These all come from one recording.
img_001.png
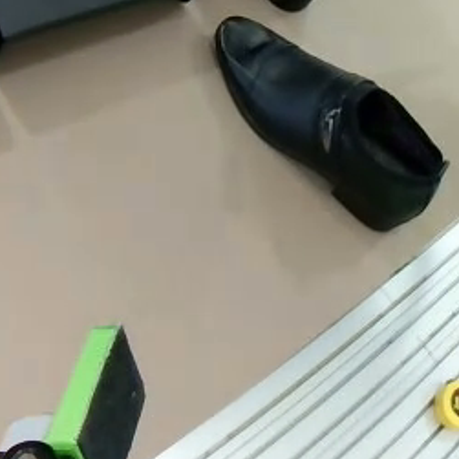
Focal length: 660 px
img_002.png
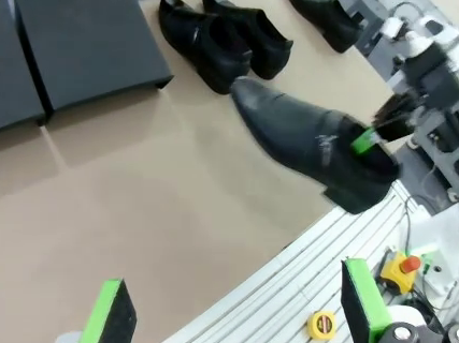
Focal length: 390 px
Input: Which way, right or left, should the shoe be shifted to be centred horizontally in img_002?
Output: left
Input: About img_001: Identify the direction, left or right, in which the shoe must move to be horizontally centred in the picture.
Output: left
